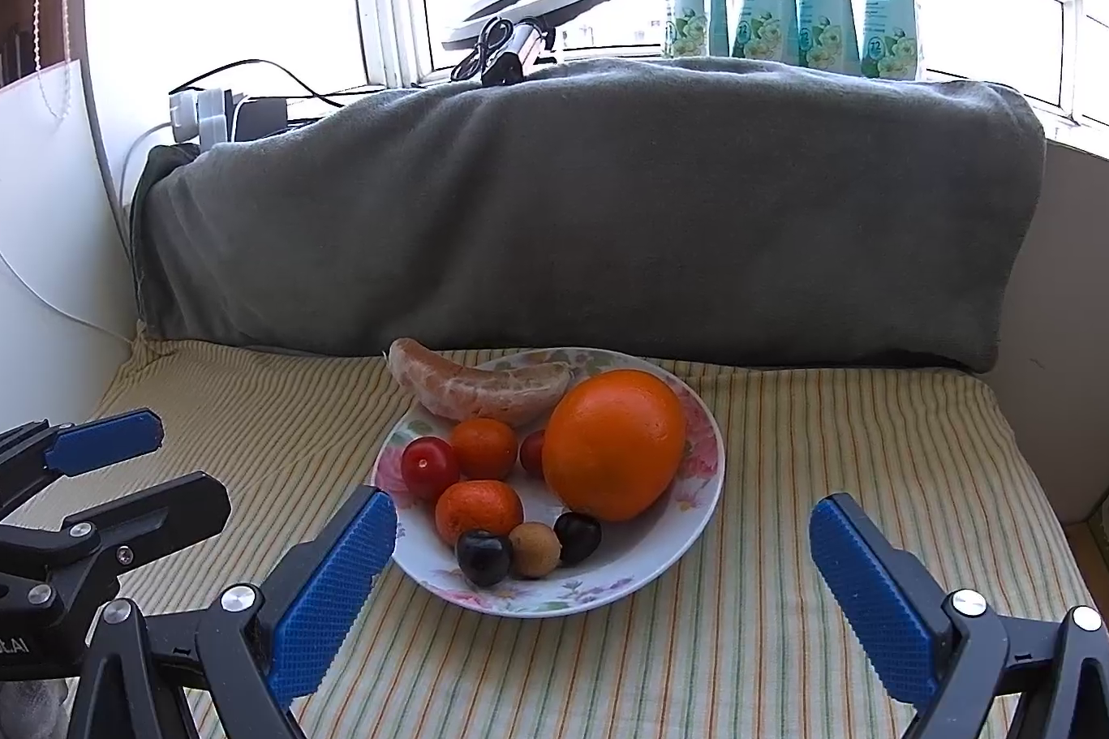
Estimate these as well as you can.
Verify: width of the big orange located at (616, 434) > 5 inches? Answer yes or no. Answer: no
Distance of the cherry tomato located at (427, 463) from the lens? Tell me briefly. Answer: 8.9 inches.
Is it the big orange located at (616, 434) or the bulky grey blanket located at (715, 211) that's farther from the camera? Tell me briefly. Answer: I'd go with the bulky grey blanket.
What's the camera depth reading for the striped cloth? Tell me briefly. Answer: About 5.8 inches.
